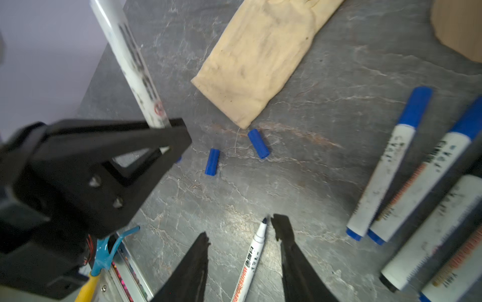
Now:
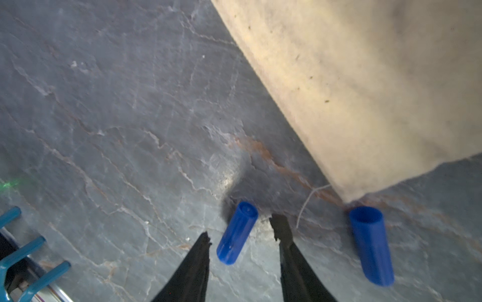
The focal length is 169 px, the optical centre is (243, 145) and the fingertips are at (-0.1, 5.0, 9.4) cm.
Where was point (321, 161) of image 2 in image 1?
[233, 120]
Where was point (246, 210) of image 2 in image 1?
[215, 150]
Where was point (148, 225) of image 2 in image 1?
[179, 181]
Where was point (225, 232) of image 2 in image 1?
[208, 163]
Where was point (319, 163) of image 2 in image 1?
[233, 121]
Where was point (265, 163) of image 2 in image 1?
[220, 131]
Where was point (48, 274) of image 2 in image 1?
[123, 235]
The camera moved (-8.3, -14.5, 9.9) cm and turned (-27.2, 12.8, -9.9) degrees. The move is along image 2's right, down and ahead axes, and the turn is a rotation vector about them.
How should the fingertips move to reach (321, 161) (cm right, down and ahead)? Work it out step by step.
Same point in image 1: (233, 120)
Lens distortion: small
With the camera's turn undone = (233, 120) rotated by (27.2, -12.8, 9.9) degrees = (201, 15)
Shift in y = 15 - 161 = -146 px
Pixels from centre = 15 - 145 = -130 px
Depth = (focal length · move down - pixels from centre · move ahead) / shift = (169 · (-14.5) - (-130) · 9.9) / (-146) = (-2450.5 - (-1287)) / (-146) = -1163.5 / (-146) = 8.0 cm
Right of the camera = (x - centre x) · depth / focal length = (321 - 243) · 8.0 / 169 = 3.7 cm
Down from the camera = (y - centre y) · depth / focal length = (161 - 145) · 8.0 / 169 = 0.8 cm
From the fingertips = (right, down, depth) - fingertips = (3.7, 0.8, 8.0) - (-0.1, 5.0, 9.4) = (3.8, -4.2, -1.4) cm
Would the fingertips close on that exact spot? no
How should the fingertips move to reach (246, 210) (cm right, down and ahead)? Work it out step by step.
Same point in image 1: (215, 150)
Lens distortion: small
With the camera's turn undone = (215, 150) rotated by (27.2, -12.8, 9.9) degrees = (175, 52)
Shift in y = 52 - 210 = -158 px
Pixels from centre = 52 - 145 = -93 px
Depth = (focal length · move down - pixels from centre · move ahead) / shift = (169 · (-14.5) - (-93) · 9.9) / (-158) = (-2450.5 - (-920.7)) / (-158) = -1529.8 / (-158) = 9.7 cm
Right of the camera ≈ 0.1 cm
Down from the camera ≈ 3.5 cm
From the fingertips = (right, down, depth) - fingertips = (0.1, 3.5, 9.7) - (-0.1, 5.0, 9.4) = (0.2, -1.5, 0.3) cm
Would the fingertips close on that exact spot? maybe
